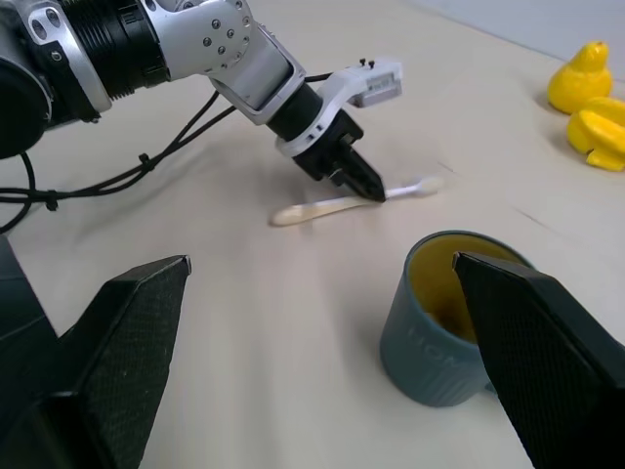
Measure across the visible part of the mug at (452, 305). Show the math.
True size ≈ 11.1 cm
Edges: (419, 402), (478, 234)
Size in the image = √((478 - 419)² + (402 - 234)²) = 178 px
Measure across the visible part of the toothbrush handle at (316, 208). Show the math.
True size ≈ 8.8 cm
Edges: (270, 220), (360, 197)
Size in the image = √((360 - 270)² + (220 - 197)²) = 93 px
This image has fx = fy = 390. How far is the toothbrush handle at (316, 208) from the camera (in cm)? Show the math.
Depth = focal length · true size / size in the image = 390 · 8.8 / 93 = 36.9 cm
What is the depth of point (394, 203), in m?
0.385
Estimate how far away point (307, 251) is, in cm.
34.3
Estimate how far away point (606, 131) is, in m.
0.412
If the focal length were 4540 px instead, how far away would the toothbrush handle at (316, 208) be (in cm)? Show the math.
Depth = focal length · true size / size in the image = 4540 · 8.8 / 93 = 429.6 cm
